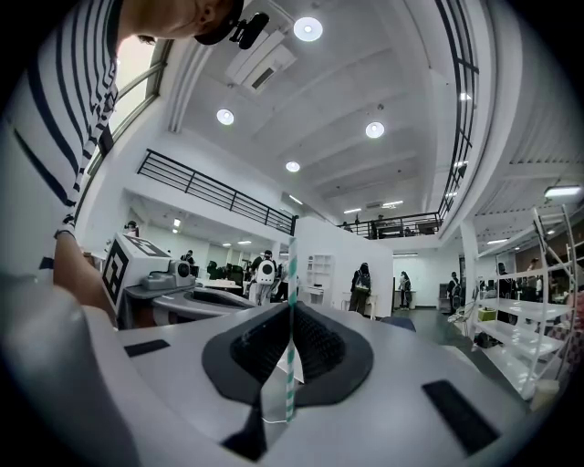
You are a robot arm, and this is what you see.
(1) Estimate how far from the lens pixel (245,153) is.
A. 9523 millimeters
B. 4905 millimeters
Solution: B
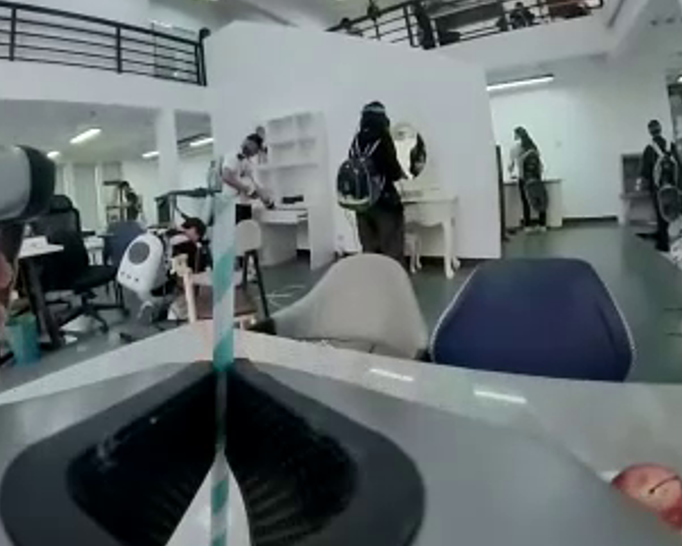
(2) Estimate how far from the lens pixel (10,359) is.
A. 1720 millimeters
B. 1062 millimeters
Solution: A
